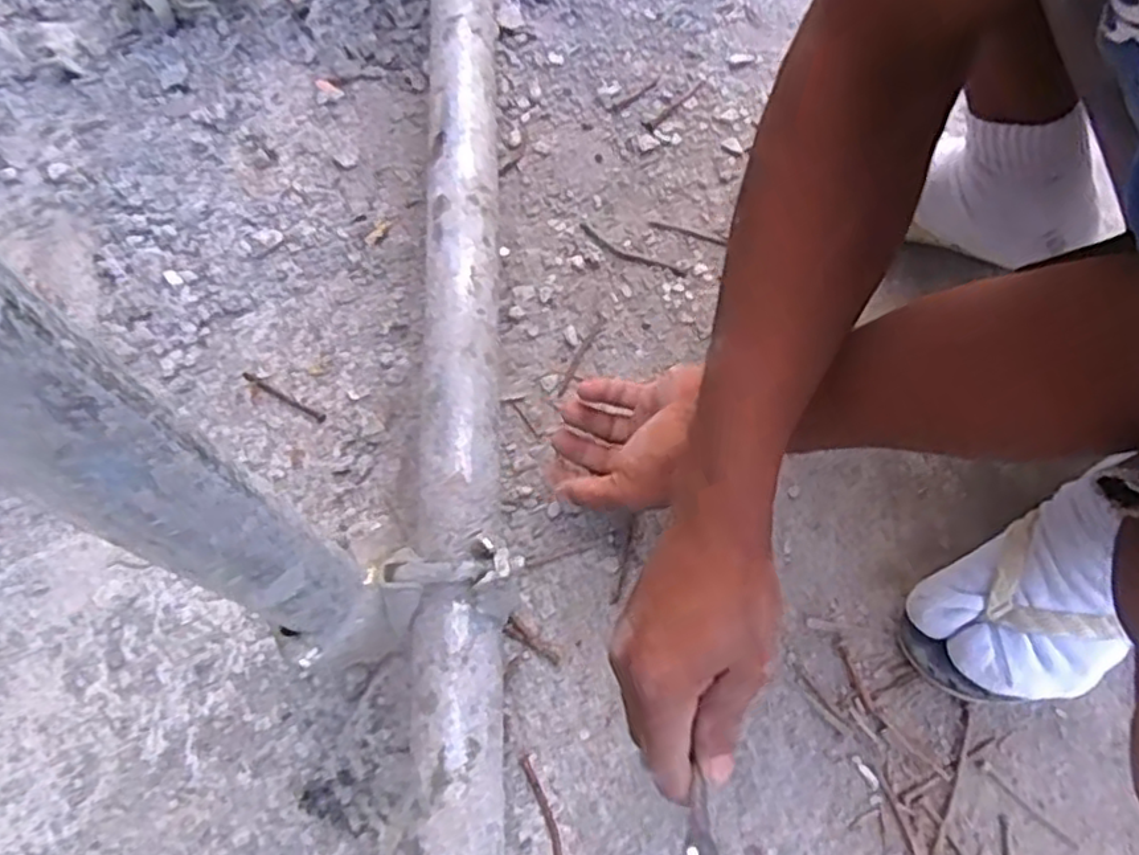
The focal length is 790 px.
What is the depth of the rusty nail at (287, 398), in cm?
58.3
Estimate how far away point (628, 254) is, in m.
0.642
